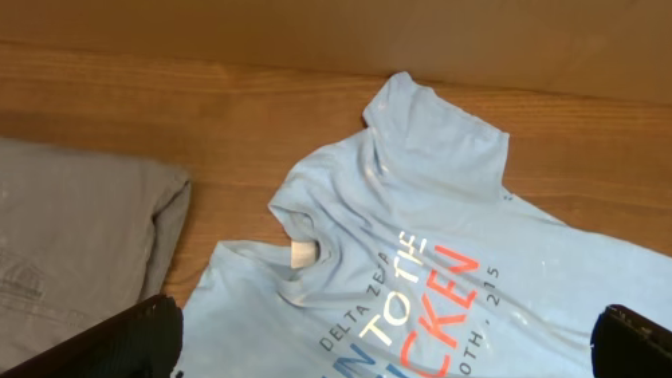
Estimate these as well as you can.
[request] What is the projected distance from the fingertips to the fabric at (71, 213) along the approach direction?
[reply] About 0.257 m
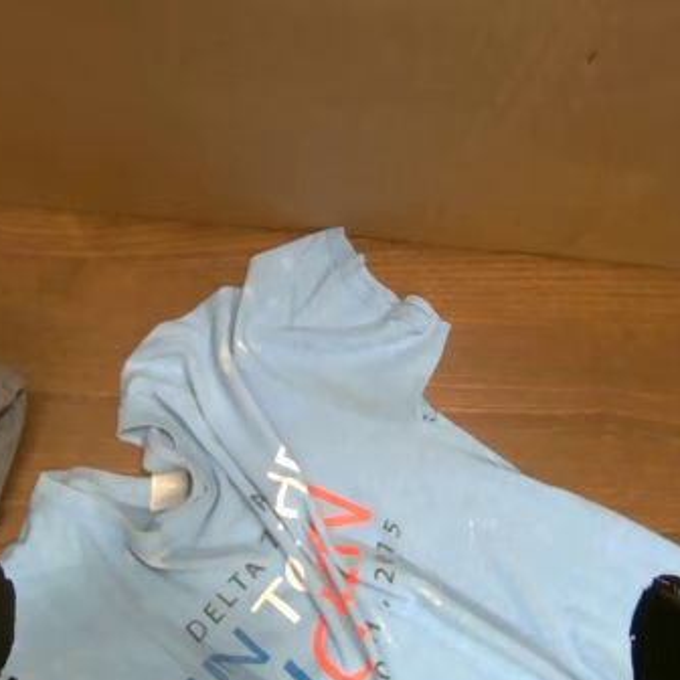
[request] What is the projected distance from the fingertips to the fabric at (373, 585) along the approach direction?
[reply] About 0.301 m
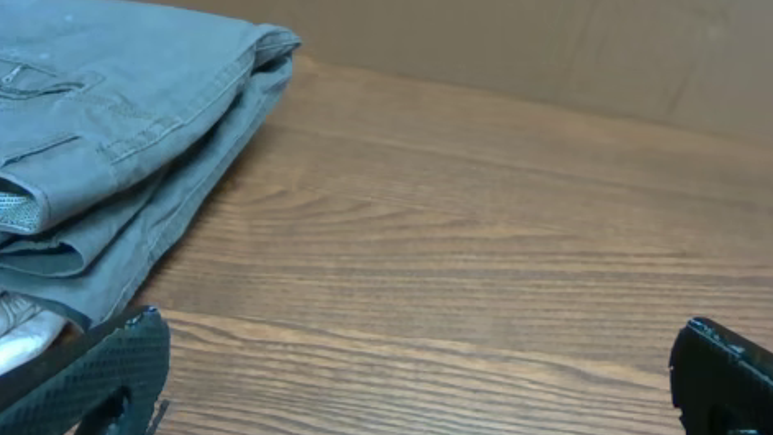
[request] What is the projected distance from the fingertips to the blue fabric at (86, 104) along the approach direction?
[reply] About 0.189 m
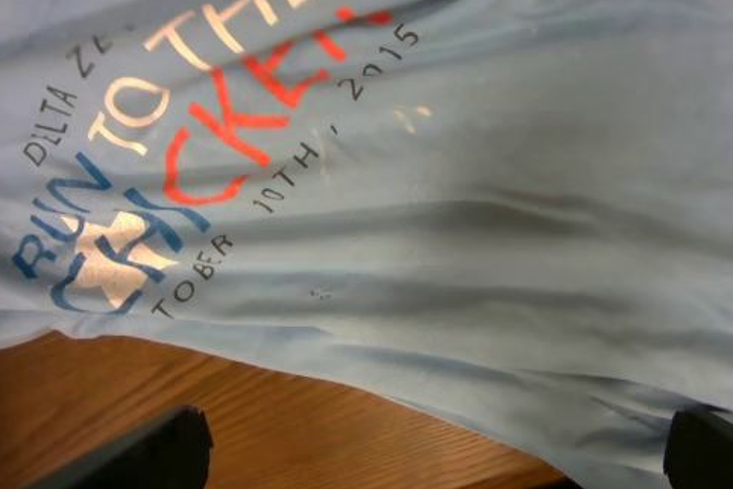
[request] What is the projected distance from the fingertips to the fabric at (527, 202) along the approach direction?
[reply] About 0.208 m
